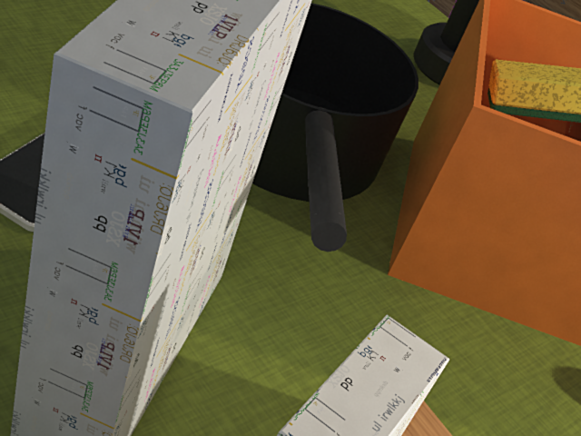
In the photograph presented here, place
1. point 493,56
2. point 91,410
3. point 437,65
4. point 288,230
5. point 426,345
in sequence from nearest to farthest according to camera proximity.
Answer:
point 426,345, point 91,410, point 288,230, point 493,56, point 437,65

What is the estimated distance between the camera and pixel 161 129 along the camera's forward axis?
0.328m

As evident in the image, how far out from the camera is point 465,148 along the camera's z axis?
2.006 feet

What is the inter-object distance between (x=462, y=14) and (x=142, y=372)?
1.952 ft

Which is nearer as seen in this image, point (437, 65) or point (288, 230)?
point (288, 230)

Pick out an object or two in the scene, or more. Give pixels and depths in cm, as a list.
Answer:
- pot [341,82]: 83.7 cm

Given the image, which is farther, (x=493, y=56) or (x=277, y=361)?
(x=493, y=56)

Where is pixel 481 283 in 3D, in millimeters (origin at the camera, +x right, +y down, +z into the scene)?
(150, 52, 683)

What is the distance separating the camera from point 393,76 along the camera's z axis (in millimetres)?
789

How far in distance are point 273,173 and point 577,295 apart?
10.21 inches

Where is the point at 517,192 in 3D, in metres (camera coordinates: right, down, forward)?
(0.163, -0.019, 0.624)

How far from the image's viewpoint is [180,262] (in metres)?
0.433

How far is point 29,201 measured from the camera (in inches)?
25.10

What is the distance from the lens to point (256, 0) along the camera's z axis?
15.50 inches

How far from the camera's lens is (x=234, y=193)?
52.2 centimetres

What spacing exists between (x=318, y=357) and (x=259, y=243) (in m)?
0.113

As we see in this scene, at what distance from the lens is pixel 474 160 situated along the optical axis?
61.6 cm

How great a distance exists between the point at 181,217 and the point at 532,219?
337mm
